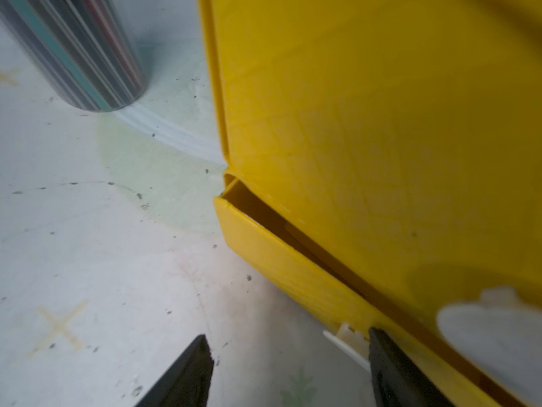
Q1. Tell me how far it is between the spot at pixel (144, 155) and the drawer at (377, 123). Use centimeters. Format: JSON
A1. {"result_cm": 17.9}

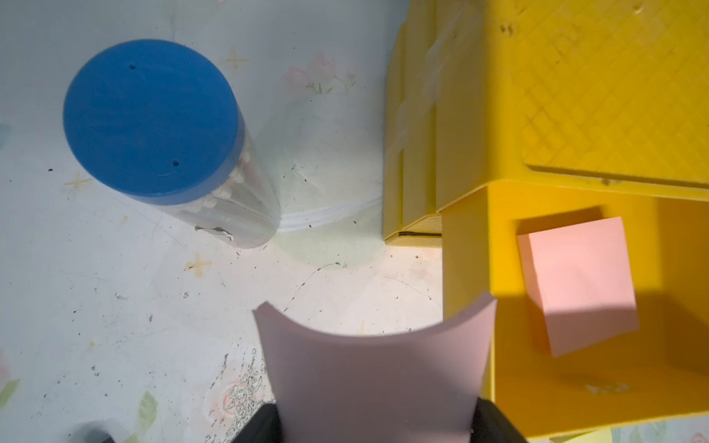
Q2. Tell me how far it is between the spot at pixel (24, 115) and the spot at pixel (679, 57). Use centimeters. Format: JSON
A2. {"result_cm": 52.8}

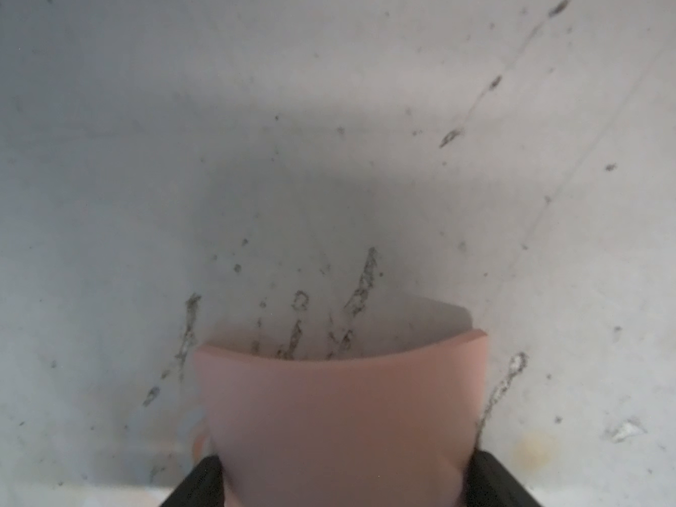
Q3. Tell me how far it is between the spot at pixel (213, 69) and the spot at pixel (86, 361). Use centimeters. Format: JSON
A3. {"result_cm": 7.2}

